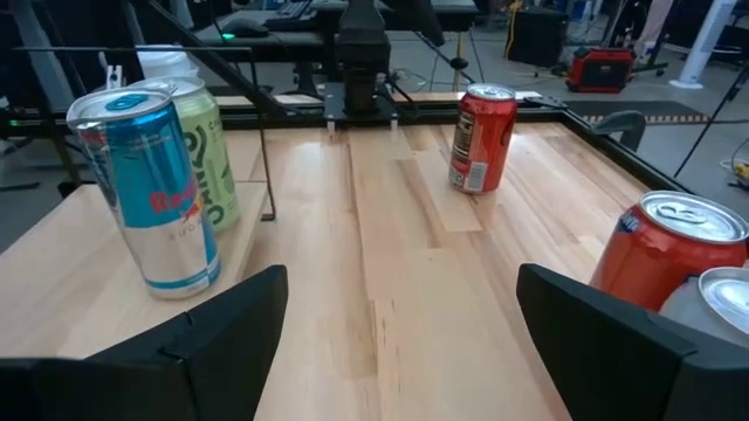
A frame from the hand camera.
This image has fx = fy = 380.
Operator: For my lab report, what is the width of the red can near x=487, y=109? [centimetres]
Robot: 6.1
Operator: Give me a length estimate for the blue can near x=123, y=121. [centimetres]
Robot: 13.9
Operator: Which has the lower depth value, the red can near x=487, y=109 or the green can near x=196, y=104?
Robot: green can
Operator: Which is closer: the blue can near x=123, y=121, the silver can near x=708, y=303?
Robot: silver can
Operator: The red can near x=487, y=109 length? [centimetres]
Robot: 12.6
